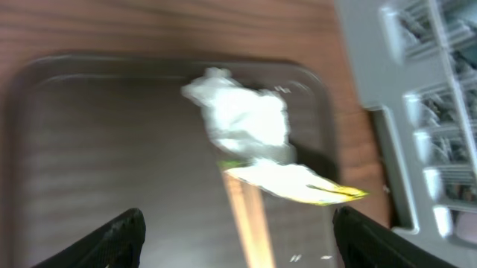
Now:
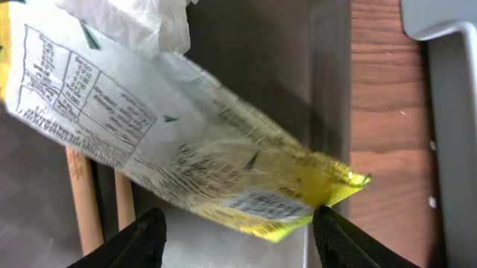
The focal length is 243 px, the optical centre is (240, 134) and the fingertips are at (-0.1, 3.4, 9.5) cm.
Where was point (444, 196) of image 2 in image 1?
[393, 188]
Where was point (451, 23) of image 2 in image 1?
[378, 105]
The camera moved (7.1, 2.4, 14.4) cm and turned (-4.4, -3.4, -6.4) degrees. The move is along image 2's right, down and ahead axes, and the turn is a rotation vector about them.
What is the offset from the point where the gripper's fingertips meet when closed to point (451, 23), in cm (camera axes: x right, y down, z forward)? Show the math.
Match in image 1: (378, 105)
Lens distortion: small
With the camera's turn undone = (378, 105) rotated by (4.4, 3.4, 6.4) degrees = (403, 102)
Disparity in y = 102 - 23 = 79 px
Pixels from centre = 102 - 134 = -32 px
Depth = (focal length · move down - pixels from centre · move ahead) / disparity = (243 · 2.4 - (-32) · 14.4) / 79 = (583.2 - (-460.8)) / 79 = 1044 / 79 = 13.2 cm
Right of the camera ≈ 11.6 cm
Down from the camera ≈ -6.1 cm
Offset = (right, down, depth) - fingertips = (11.6, -6.1, 13.2) - (-0.1, 3.4, 9.5) = (11.7, -9.5, 3.7) cm
If I closed now, would that point be between the fingertips? no
